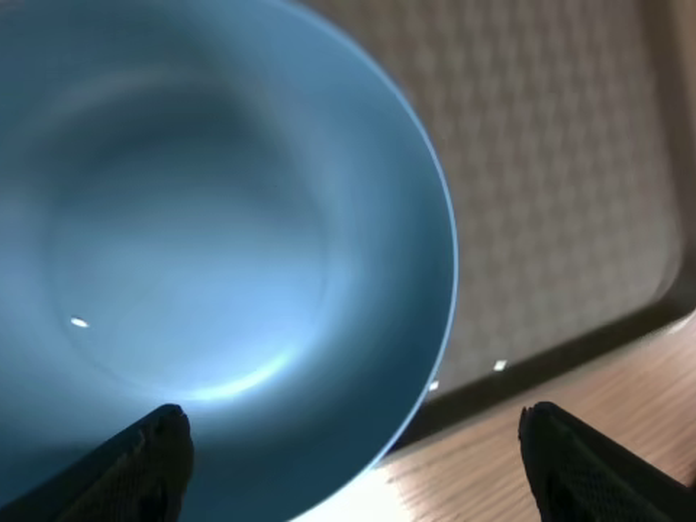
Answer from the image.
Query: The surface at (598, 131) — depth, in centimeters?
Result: About 27.8 centimeters.
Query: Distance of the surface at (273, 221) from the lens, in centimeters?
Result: About 21.7 centimeters.
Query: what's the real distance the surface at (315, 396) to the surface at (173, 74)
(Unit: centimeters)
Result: About 15.5 centimeters.
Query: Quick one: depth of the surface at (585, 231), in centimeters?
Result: About 27.6 centimeters.
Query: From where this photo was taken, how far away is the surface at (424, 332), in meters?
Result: About 0.203 meters.
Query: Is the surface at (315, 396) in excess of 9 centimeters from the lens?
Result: Yes.
